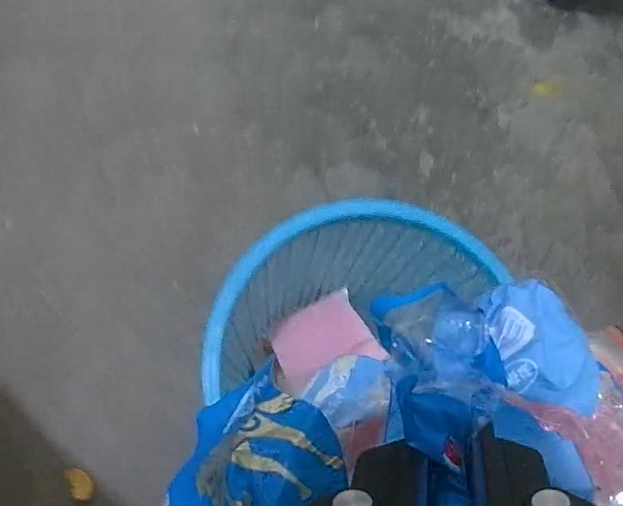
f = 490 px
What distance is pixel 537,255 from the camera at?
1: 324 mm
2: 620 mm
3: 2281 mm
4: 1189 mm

2

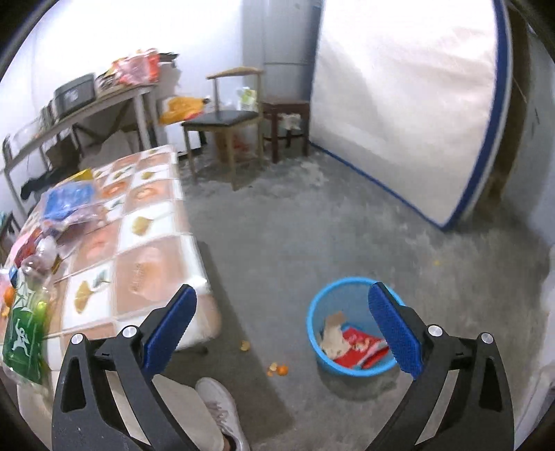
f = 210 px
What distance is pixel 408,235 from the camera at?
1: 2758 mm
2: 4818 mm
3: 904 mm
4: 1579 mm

3

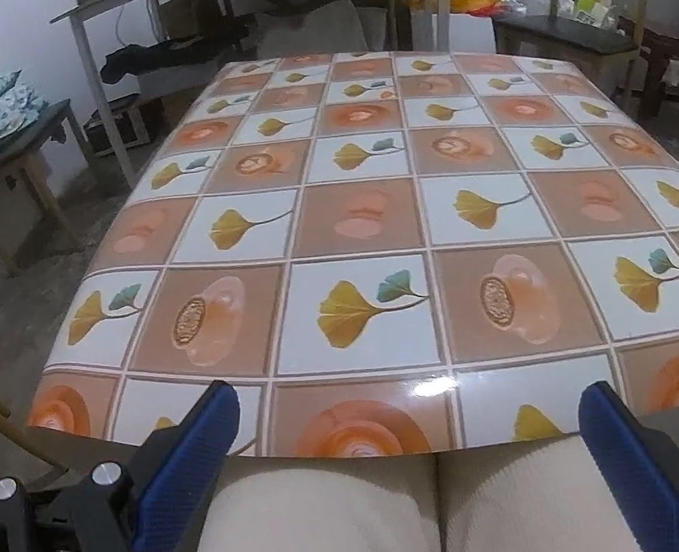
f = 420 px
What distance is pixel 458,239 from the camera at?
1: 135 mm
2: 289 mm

2

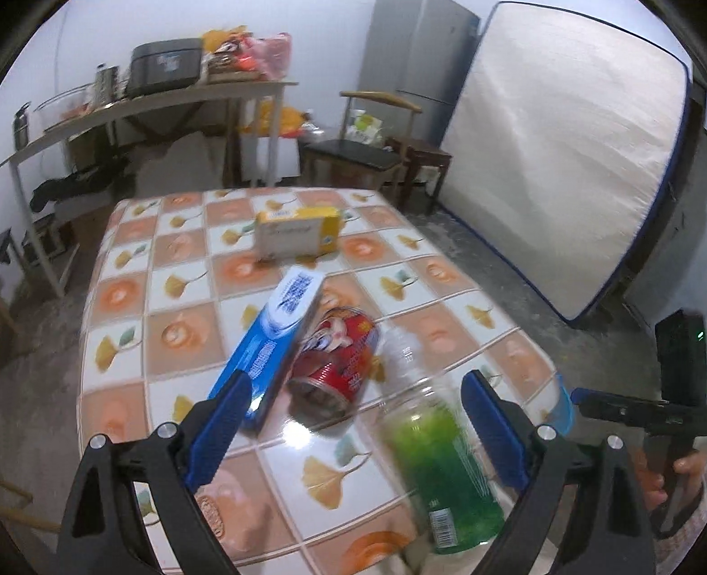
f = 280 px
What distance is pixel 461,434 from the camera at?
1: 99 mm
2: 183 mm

2

